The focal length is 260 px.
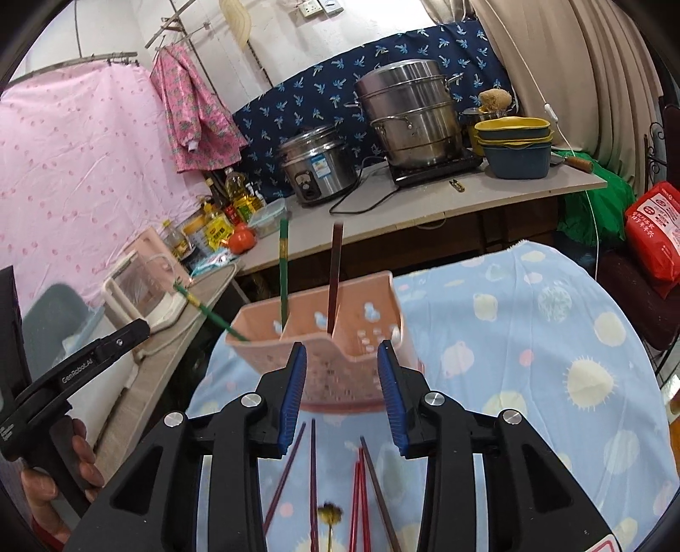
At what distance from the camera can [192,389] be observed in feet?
2.07

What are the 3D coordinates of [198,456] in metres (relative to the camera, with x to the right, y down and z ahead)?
(-0.047, 0.056, 0.063)

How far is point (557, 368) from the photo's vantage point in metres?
0.21

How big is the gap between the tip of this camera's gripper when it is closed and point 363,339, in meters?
0.17

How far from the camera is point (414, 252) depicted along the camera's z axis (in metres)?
0.74

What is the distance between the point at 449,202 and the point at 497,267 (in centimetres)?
25.6

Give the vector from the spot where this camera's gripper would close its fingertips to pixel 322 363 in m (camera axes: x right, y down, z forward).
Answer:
(-0.019, 0.037, 0.112)

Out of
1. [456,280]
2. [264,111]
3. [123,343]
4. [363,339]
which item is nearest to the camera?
[123,343]

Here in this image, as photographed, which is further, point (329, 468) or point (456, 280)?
point (456, 280)

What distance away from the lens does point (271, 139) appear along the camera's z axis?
104.0 cm

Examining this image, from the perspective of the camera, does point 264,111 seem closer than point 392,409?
No

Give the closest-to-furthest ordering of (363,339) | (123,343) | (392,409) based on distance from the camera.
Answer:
(392,409), (123,343), (363,339)

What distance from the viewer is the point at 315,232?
0.73 metres

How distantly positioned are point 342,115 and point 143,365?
1.12 metres

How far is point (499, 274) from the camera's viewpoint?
13.69 inches

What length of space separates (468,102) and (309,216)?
2.526ft

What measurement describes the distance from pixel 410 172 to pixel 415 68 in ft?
1.06

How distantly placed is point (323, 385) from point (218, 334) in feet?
1.98

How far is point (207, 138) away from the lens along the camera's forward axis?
3.093 ft

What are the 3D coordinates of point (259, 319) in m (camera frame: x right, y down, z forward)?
(-0.102, 0.042, 0.314)

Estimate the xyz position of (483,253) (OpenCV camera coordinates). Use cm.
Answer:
(43.9, -10.1, 73.4)

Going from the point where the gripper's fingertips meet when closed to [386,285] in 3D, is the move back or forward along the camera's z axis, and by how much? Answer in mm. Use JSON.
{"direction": "forward", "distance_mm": 115}

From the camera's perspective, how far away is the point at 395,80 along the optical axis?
1.738 ft

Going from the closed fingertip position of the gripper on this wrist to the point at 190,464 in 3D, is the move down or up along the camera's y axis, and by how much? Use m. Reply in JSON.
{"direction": "down", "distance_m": 0.017}

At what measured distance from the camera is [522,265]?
342mm

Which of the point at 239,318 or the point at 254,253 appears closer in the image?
the point at 239,318

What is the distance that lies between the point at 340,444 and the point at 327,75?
3.850 ft
